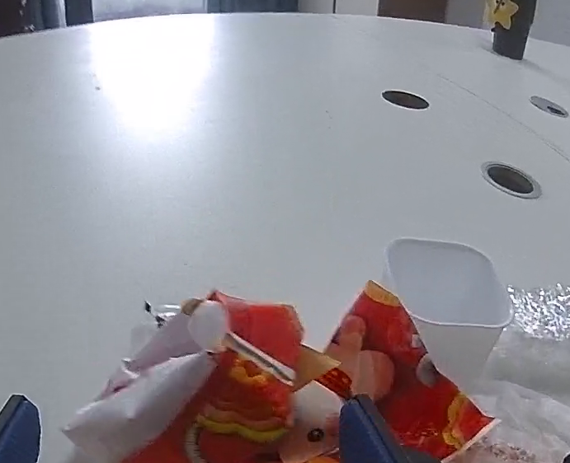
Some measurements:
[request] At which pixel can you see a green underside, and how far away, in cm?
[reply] No green underside in view, so I can't say.
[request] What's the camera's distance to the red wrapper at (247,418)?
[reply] The red wrapper at (247,418) sits about 13.9 centimetres away.
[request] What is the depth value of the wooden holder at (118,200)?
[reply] I don't see a wooden holder.
